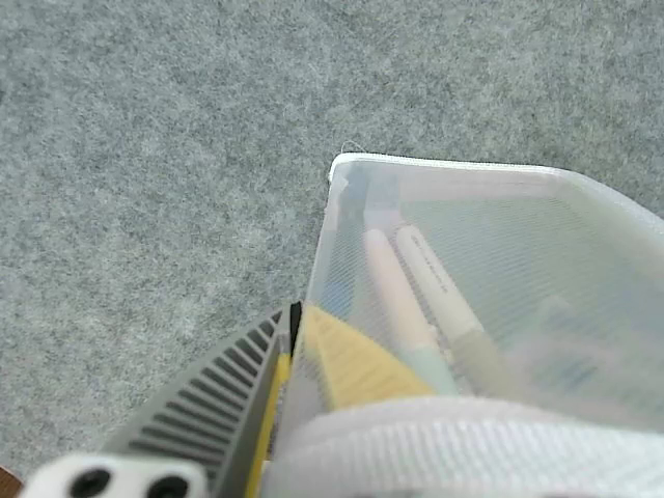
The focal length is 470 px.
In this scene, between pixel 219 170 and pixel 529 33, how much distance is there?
0.604ft

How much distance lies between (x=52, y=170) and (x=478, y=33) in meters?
0.235

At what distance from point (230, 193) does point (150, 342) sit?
0.303 feet

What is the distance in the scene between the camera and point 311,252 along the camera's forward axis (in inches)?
10.27

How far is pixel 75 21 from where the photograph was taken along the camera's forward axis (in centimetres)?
23.4

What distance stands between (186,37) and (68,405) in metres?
0.204

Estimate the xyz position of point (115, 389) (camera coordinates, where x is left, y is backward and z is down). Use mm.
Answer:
(112, -258, 79)

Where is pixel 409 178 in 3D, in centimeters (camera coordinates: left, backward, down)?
(-4.0, -21.1, -2.9)

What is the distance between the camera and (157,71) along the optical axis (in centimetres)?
24.1

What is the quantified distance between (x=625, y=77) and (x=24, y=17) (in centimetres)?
32.1

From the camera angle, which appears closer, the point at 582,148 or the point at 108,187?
the point at 108,187

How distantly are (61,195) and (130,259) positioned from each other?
4.7 cm

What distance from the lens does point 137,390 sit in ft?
0.850

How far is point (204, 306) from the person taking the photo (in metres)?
0.258

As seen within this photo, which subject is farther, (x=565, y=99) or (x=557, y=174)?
(x=565, y=99)

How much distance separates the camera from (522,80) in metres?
0.262

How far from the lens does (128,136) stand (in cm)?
24.4

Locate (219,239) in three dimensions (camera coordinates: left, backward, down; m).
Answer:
(0.055, -0.255, -0.003)

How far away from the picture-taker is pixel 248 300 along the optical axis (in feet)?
0.853

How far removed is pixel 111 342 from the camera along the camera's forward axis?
0.839 feet
